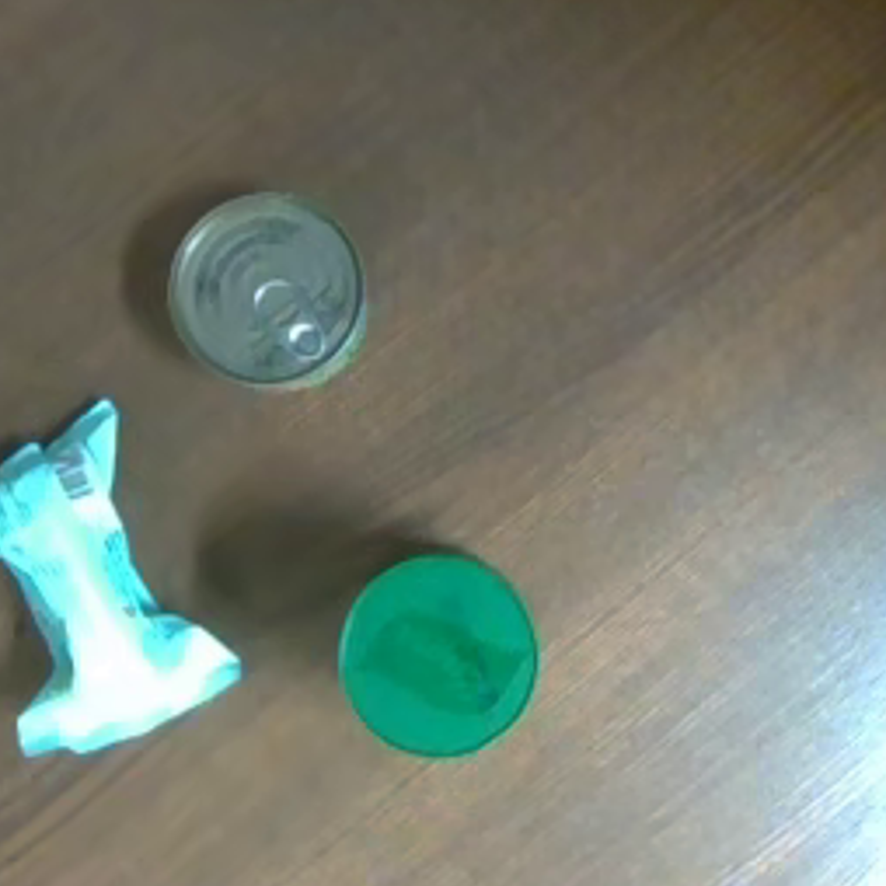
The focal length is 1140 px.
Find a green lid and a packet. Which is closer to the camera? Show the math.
Green lid: at (434, 647), depth ~ 37.0 cm
Packet: at (141, 667), depth ~ 41.2 cm
Compare the depths: 37.0 < 41.2
Closer: green lid
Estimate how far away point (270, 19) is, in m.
0.487
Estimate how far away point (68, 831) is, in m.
0.440
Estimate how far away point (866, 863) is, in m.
0.442
